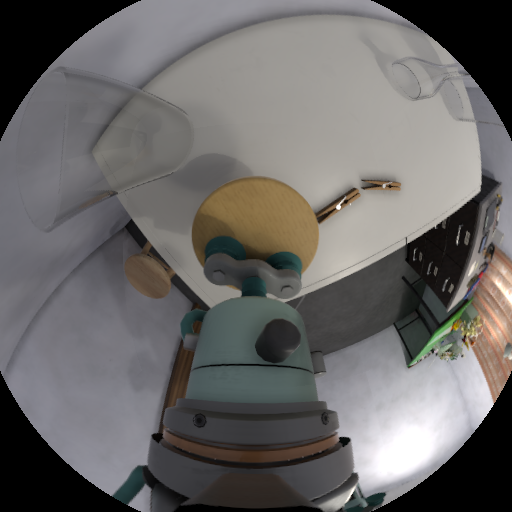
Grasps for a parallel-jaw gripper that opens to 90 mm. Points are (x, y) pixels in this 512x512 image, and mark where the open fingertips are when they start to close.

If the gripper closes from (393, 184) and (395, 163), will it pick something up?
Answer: No

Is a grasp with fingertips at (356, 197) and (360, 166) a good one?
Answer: No

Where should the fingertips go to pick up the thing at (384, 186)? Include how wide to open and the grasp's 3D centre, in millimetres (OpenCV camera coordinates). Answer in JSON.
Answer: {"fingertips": [[380, 196], [381, 172]], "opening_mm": 35, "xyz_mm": [176, -100, 177]}

